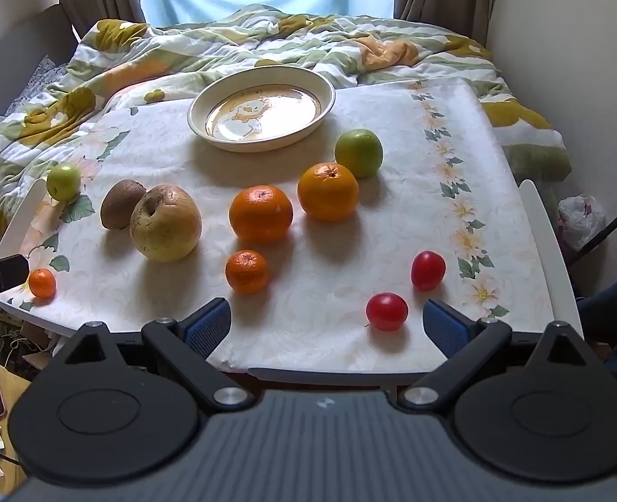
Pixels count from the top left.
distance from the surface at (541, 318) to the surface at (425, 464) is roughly 27.0 cm
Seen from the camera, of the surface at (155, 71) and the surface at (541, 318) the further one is the surface at (155, 71).
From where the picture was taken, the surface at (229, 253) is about 30.2 cm away.
